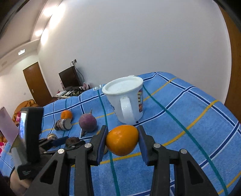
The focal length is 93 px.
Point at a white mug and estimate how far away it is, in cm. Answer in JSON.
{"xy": [126, 102], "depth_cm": 17.8}
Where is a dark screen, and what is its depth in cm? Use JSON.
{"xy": [70, 78], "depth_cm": 168.6}
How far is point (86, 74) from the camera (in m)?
1.593
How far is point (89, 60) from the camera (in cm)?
138.8
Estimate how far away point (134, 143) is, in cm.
9.5
